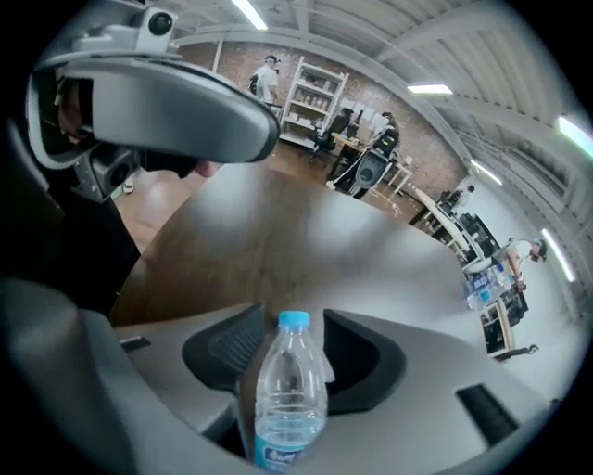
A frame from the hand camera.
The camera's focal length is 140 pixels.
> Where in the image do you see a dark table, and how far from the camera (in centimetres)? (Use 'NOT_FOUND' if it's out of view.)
(306, 233), 26.8 centimetres
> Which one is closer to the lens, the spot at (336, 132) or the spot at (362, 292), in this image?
The spot at (362, 292).
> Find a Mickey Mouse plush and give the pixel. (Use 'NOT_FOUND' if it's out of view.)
NOT_FOUND
